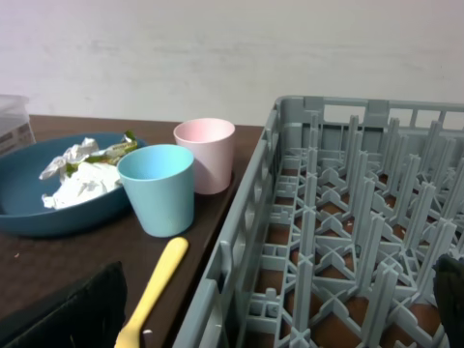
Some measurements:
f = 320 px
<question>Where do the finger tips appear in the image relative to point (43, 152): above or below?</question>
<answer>Below.</answer>
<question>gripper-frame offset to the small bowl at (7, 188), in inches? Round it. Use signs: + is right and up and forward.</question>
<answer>[-13, -4, 11]</answer>
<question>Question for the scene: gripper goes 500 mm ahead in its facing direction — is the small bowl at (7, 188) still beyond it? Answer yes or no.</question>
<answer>No.</answer>
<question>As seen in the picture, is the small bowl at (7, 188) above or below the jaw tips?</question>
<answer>Above.</answer>
